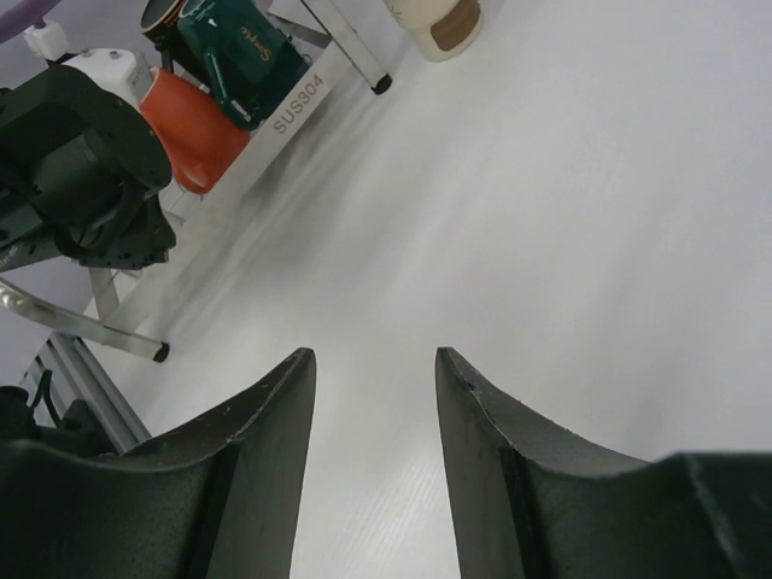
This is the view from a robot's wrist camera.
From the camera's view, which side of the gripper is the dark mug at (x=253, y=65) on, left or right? Left
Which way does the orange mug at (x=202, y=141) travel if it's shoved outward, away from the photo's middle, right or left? Left
